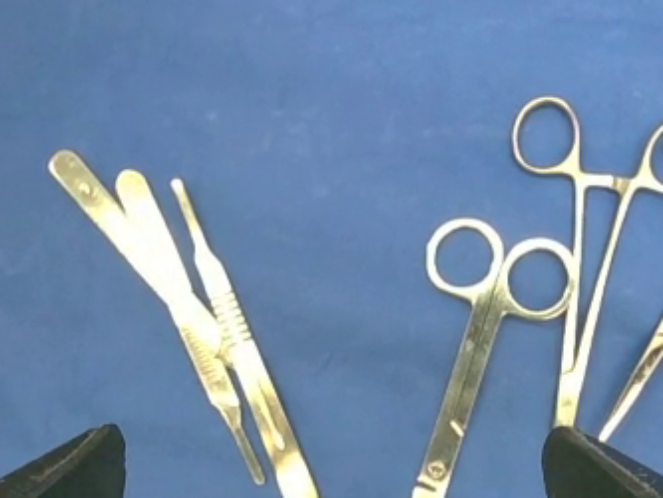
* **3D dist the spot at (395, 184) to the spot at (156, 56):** 10.5 cm.
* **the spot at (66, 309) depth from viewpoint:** 29.4 cm.
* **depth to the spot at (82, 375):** 28.9 cm.
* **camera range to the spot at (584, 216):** 28.1 cm.
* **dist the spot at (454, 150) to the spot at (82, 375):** 16.0 cm.
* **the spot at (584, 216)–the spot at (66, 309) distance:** 19.3 cm.
